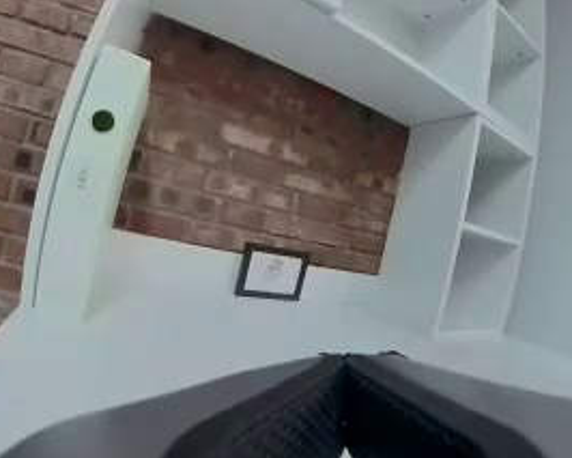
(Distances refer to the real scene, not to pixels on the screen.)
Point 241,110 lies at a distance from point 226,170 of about fourteen centimetres.
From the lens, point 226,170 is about seventy-four centimetres away.
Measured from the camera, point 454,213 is sixty-four centimetres away.
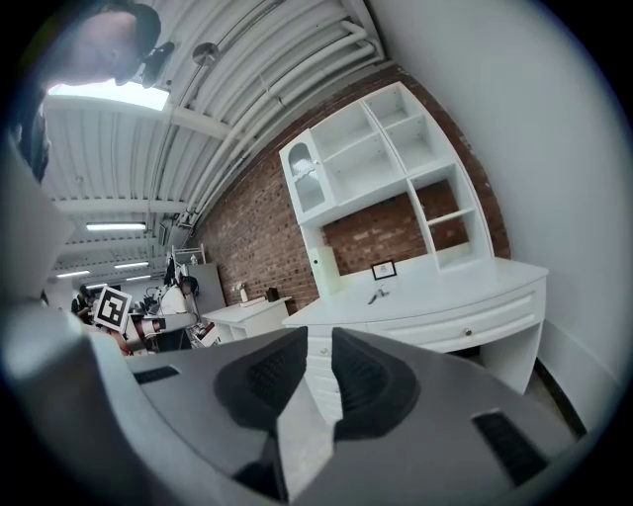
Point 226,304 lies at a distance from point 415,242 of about two hundred seventy-eight centimetres.
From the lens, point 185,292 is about one hundred seventy centimetres away.
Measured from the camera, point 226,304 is two hundred twenty-four centimetres away.
